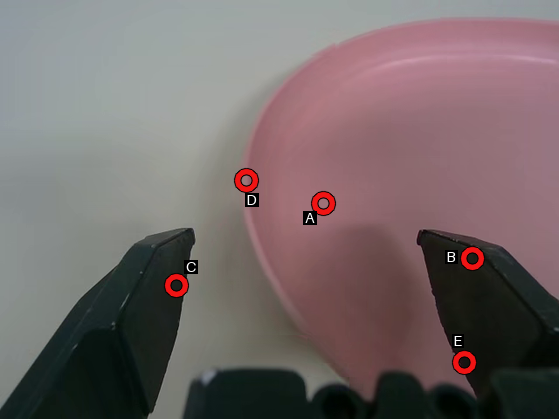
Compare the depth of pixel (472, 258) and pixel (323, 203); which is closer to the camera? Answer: pixel (472, 258)
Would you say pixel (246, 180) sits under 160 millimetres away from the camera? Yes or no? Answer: yes
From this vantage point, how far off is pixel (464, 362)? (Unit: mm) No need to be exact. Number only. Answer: 77
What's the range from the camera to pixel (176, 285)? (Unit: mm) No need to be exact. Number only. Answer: 85
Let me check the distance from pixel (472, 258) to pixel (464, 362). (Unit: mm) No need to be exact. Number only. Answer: 24
